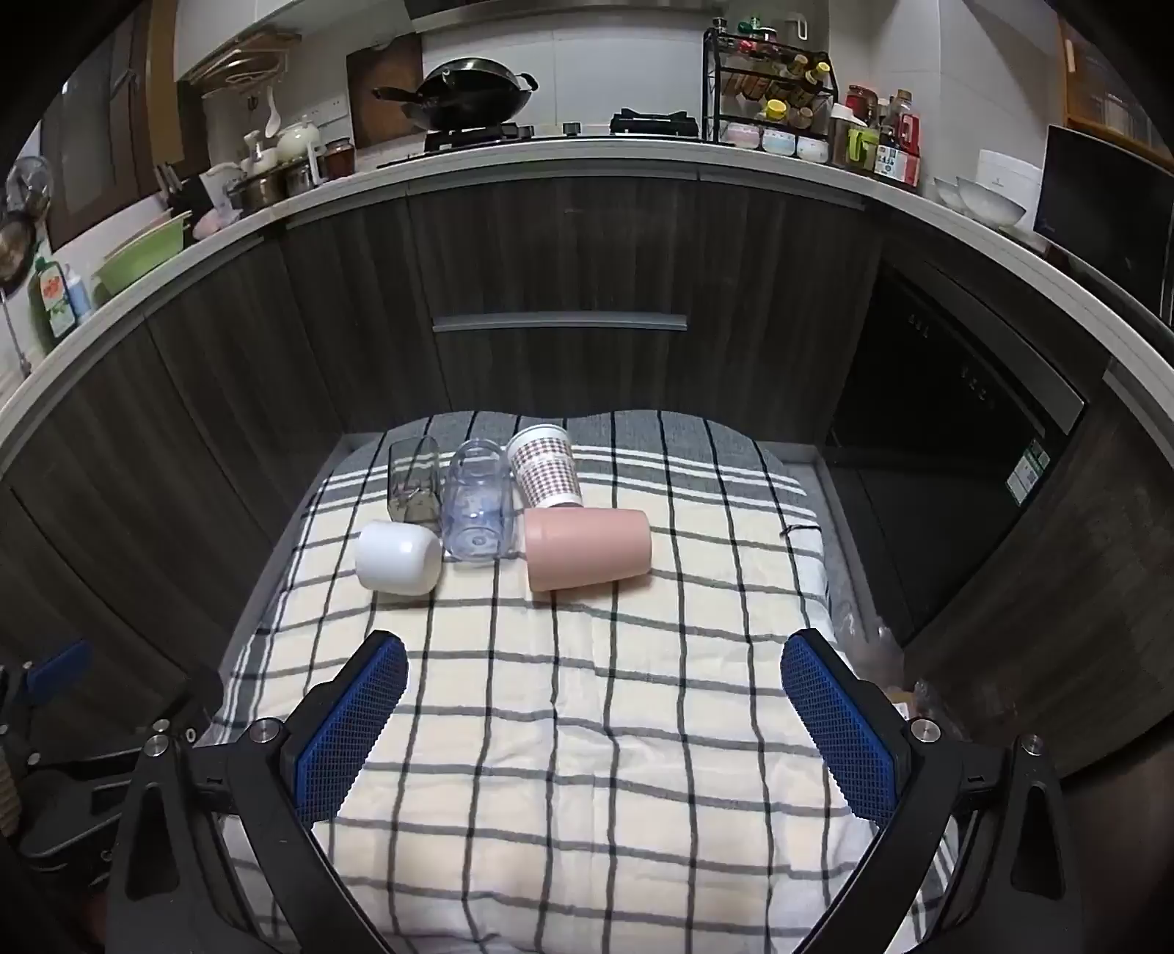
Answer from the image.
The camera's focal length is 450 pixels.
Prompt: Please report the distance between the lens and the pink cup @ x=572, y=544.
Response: Somewhere near 36.5 centimeters.

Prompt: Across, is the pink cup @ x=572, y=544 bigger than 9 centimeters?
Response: No

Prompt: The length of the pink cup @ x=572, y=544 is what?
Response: I'd put the pink cup @ x=572, y=544 at 10.3 centimeters.

